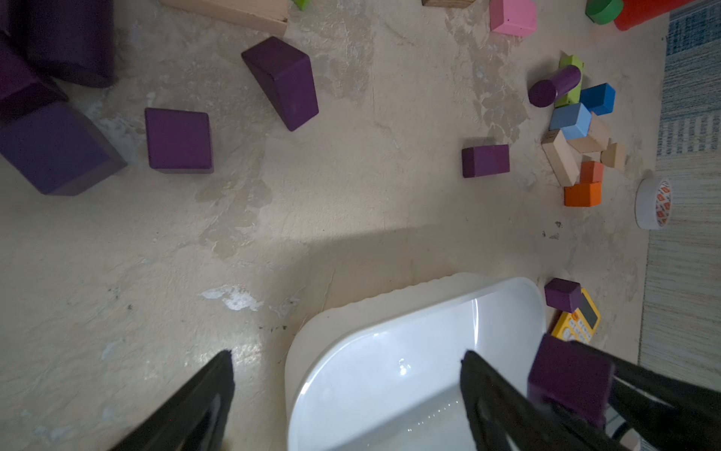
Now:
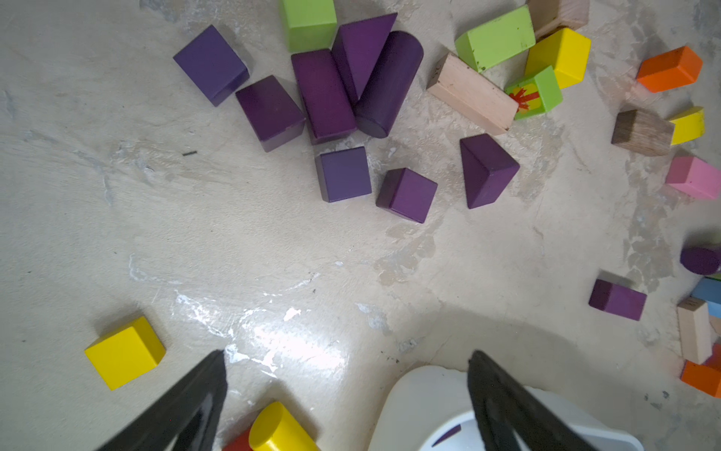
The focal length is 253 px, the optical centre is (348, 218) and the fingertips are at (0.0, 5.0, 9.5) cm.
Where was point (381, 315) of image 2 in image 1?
[240, 290]
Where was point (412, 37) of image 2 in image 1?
out of view
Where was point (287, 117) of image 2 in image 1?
out of view
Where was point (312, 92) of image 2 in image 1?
out of view
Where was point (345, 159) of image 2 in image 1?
[31, 128]
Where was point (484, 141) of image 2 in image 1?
[268, 45]
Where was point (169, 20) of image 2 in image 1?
out of view
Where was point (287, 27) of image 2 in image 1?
out of view
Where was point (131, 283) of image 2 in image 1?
out of view
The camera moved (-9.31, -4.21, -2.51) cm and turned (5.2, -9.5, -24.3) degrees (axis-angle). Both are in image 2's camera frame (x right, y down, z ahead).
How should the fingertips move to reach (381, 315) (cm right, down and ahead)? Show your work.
Match in image 1: (240, 290)
Lens distortion: small
Without the rotation = (240, 290) rotated by (-5.2, 9.5, 24.3) degrees = (261, 269)
Parallax in x = 261 - 381 = -120 px
Pixels from centre = 261 - 348 = -87 px
Depth = (focal length * move right - pixels from centre * move ahead) / parallax = (253 * (-9.31) - (-87) * (-2.51)) / (-120) = (-2355.43 - 218.37) / (-120) = -2573.8 / (-120) = 21.4 cm
Right of the camera: about 2.8 cm
Down from the camera: about 7.7 cm
From the fingertips = (right, down, depth) - fingertips = (2.8, 7.7, 21.4) - (0.0, 5.0, 9.5) = (2.8, 2.7, 11.9) cm
Between the fingers? no
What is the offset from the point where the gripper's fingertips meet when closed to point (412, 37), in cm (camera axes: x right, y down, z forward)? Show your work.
Match in image 1: out of view, so can't triangulate
Estimated depth: about 16.5 cm
Right of the camera: about 4.2 cm
Down from the camera: about -11.1 cm
From the fingertips = (right, down, depth) - fingertips = (4.2, -11.1, 16.5) - (0.0, 5.0, 9.5) = (4.2, -16.1, 7.0) cm
Between the fingers? no
